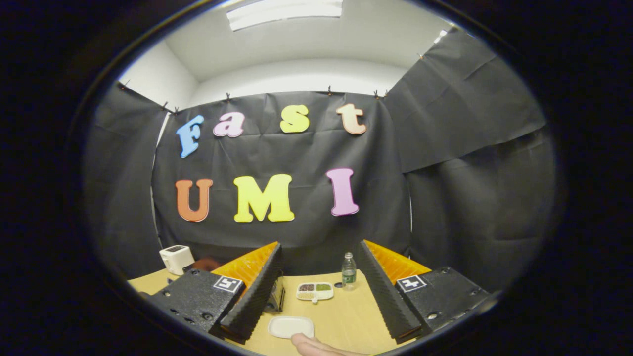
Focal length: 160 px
Query: I need to know which is nearer the camera, the surface at (354, 135) or the surface at (410, 214).
Result: surface at (410, 214)
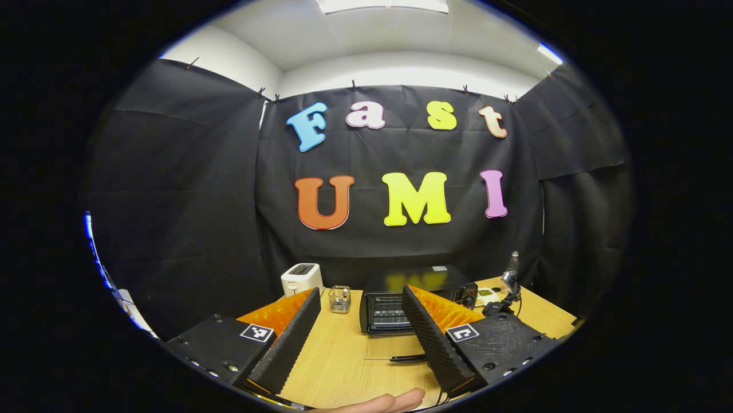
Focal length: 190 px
Query: I need to know which is nearer the camera, the surface at (441, 339) or the surface at (236, 100).
Result: surface at (441, 339)
